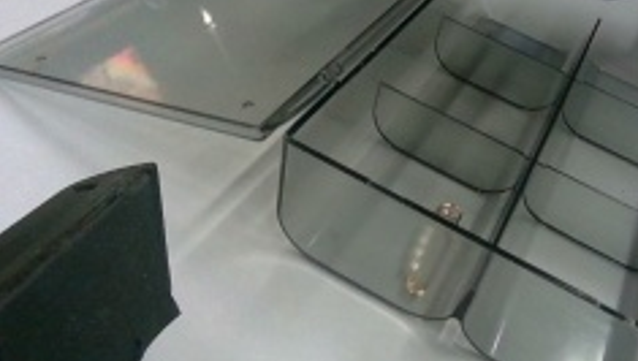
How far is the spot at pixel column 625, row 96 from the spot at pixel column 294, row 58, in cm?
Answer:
16.1
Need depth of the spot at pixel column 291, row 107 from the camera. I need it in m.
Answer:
0.161
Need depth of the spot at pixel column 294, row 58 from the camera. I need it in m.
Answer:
0.246
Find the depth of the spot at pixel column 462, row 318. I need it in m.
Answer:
0.161
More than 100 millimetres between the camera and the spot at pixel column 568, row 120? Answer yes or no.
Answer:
Yes.
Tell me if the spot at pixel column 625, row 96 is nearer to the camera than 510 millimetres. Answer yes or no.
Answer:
Yes.
